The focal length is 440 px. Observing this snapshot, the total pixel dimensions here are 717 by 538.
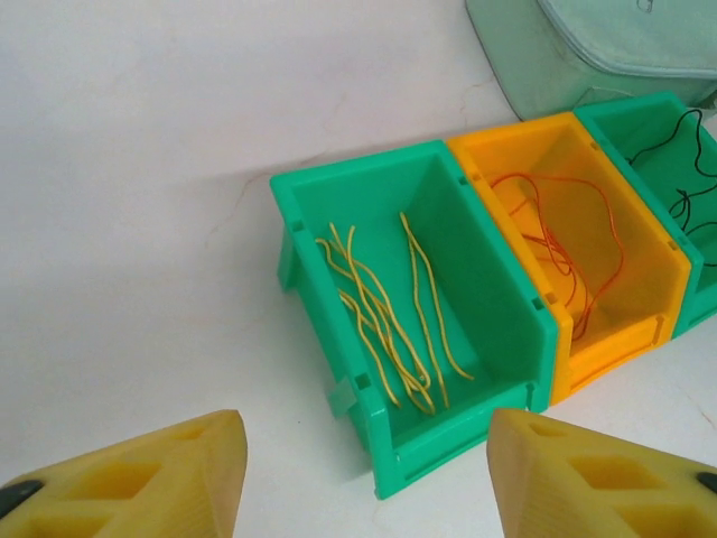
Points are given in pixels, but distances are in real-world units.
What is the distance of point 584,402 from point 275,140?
12.10 inches

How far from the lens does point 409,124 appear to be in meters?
0.397

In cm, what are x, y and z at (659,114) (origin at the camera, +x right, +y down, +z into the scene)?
(24.9, -12.7, 36.2)

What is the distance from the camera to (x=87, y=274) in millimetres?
277

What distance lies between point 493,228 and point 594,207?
0.102 m

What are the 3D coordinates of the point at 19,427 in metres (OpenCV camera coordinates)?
(-0.182, 0.085, 0.234)

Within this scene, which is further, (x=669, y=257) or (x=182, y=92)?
(x=182, y=92)

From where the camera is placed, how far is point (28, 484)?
0.063 m

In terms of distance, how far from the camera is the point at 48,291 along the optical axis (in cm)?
26.7

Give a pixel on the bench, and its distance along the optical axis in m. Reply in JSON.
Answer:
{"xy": [134, 224], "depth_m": 0.298}

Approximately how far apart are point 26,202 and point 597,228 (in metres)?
0.392

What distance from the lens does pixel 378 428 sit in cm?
20.6

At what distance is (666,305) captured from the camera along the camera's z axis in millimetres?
283

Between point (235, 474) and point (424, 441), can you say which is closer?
point (235, 474)

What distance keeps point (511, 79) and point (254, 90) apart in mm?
249

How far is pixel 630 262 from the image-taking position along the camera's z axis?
0.974 ft

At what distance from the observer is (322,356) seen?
0.942 feet

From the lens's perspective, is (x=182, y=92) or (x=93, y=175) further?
(x=182, y=92)

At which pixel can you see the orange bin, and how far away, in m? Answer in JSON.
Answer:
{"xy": [510, 129], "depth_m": 0.305}
